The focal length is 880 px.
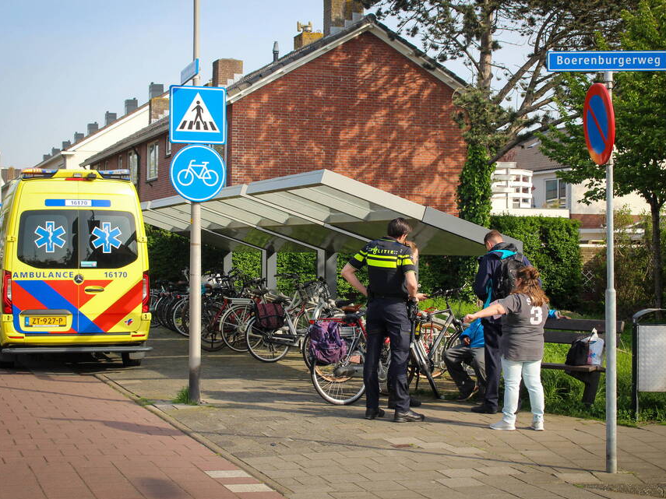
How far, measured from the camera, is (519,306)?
7805mm

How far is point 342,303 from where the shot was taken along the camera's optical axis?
11.1m

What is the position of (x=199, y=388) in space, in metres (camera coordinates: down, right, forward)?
(1.48, -1.41, 9.32)

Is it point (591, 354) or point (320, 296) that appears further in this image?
point (320, 296)

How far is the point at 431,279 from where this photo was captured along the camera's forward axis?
26.8 m

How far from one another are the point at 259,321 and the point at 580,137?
44.1 feet

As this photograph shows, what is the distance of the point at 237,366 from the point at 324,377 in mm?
3269

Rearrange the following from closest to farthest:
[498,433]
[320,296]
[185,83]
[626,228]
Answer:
[498,433]
[185,83]
[320,296]
[626,228]

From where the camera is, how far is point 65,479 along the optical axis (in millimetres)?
5954

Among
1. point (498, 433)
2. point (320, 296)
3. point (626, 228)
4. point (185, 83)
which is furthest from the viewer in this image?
point (626, 228)

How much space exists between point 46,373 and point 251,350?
9.13 ft

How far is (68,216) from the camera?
1181cm

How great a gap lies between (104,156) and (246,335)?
106 ft

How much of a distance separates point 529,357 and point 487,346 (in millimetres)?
860

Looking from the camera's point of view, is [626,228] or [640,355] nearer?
[640,355]

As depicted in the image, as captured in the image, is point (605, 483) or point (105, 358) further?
point (105, 358)

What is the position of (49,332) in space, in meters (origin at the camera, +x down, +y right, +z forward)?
(1.08, -3.69, 11.48)

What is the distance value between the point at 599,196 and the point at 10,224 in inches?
615

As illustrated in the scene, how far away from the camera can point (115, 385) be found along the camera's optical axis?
34.9 ft

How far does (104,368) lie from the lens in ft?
40.8

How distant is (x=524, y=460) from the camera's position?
6733 millimetres

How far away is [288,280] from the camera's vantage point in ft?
70.6

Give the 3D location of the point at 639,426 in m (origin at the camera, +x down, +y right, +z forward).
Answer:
(1.63, 2.83, 8.04)
